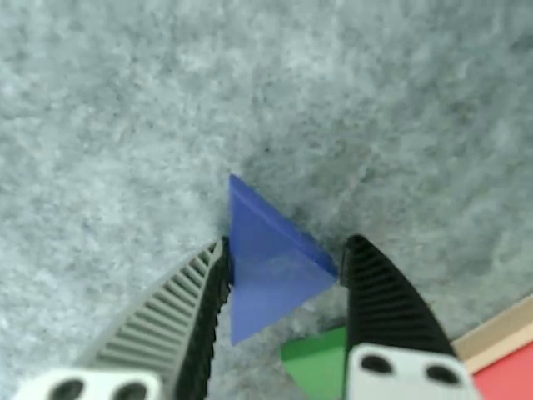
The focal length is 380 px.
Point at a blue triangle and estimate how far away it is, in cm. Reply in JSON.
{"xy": [265, 251], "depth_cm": 11.9}
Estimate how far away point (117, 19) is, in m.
0.098
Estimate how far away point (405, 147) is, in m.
0.114
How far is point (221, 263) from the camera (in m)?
0.114
